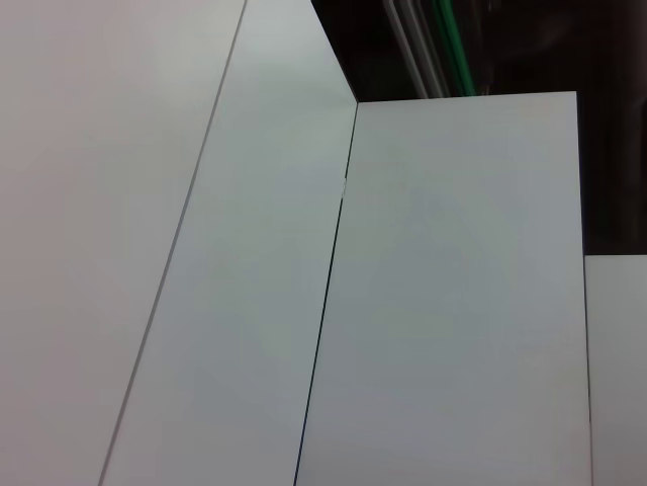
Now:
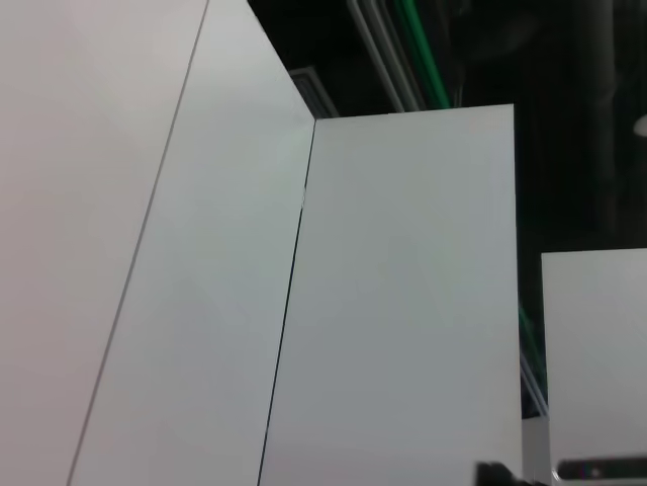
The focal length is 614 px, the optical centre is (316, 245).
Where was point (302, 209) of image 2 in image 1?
[343, 198]
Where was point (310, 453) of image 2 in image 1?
[351, 461]
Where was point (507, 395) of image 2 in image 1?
[573, 406]
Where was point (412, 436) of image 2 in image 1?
[466, 448]
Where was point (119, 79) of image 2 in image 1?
[166, 28]
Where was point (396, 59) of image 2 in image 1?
[426, 53]
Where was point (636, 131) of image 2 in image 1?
out of view
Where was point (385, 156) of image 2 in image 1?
[434, 142]
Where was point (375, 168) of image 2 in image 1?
[423, 155]
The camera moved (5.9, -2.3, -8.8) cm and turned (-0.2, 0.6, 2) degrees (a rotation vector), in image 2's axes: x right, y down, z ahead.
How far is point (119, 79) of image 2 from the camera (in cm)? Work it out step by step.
Same point in image 1: (166, 28)
Lens distortion: small
Corrected for the turn = (166, 28) rotated by (0.2, -0.6, -2) degrees = (151, 31)
Disparity in y = 31 - 79 = -48 px
Pixels from centre = 31 - 245 = -214 px
Depth = (focal length × move down - pixels from centre × move ahead) / disparity = (614 × (-2.3) - (-214) × (-8.8)) / (-48) = (-1412.2 - 1883.2) / (-48) = -3295.4 / (-48) = 68.7 cm
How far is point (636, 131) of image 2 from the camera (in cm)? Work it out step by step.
Same point in image 1: out of view, so can't triangulate
Estimated depth ≈ 410.2 cm
